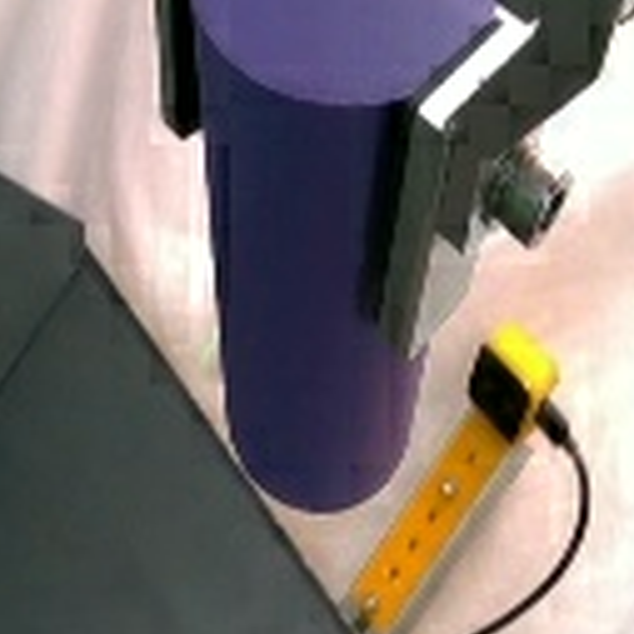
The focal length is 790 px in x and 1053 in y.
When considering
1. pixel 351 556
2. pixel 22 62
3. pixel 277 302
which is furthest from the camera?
pixel 22 62

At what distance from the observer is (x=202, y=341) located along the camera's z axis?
0.636m

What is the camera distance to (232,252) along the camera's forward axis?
0.137 m

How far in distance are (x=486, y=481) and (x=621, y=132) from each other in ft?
0.701

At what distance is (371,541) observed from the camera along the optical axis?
1.853 feet

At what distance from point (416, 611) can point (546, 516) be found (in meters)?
0.100

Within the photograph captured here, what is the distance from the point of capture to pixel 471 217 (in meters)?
0.112

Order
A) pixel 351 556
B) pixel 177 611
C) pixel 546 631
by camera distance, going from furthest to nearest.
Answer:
pixel 351 556
pixel 546 631
pixel 177 611

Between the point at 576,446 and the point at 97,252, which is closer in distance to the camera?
the point at 576,446

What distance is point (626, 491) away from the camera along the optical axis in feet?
1.696

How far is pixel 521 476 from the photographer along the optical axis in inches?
21.36

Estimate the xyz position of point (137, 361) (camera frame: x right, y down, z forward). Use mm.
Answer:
(-134, 25, 575)

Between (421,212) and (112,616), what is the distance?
1.319ft

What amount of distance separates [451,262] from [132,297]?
577 mm

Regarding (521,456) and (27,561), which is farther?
(521,456)

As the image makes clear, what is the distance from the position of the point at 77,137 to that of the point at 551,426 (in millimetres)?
499

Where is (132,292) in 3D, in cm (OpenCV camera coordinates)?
(-16.2, -1.6, 67.4)

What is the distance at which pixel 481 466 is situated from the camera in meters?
0.518

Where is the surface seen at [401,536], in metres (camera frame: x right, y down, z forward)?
(0.057, 0.112, 0.533)

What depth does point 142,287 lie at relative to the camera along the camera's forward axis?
2.200ft

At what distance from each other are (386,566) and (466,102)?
1.484ft

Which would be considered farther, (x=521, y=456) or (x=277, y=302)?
(x=521, y=456)

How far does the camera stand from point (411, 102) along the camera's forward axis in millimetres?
112
